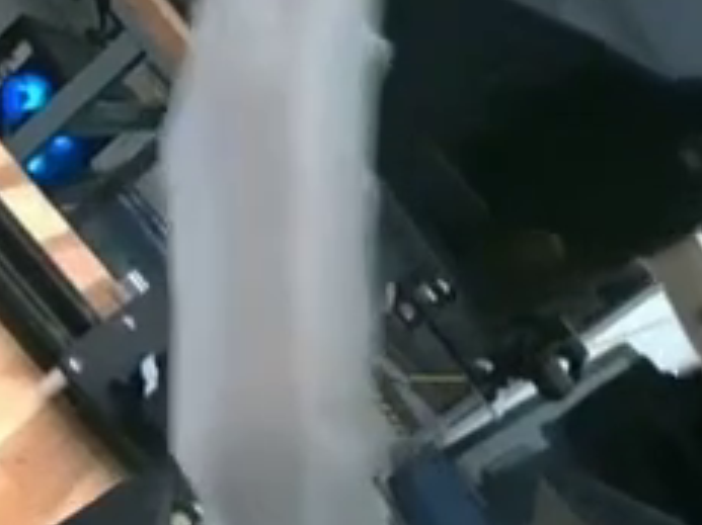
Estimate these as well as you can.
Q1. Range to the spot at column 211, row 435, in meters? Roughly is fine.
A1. 0.10 m.

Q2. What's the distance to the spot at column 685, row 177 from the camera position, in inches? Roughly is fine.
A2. 6 in.

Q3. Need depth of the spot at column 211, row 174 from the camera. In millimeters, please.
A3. 93 mm.

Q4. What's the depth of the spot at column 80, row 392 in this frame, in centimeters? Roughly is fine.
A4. 53 cm.

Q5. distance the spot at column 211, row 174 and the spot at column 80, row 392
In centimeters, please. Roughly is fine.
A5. 46 cm.

